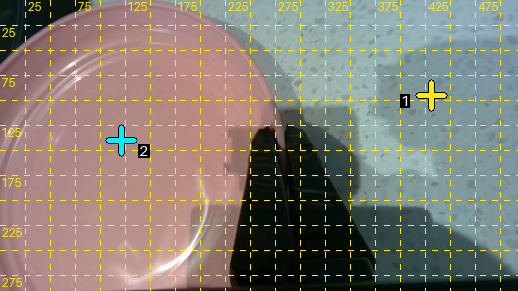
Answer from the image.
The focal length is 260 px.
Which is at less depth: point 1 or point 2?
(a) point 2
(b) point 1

(b)

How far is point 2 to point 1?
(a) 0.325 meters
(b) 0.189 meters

(b)

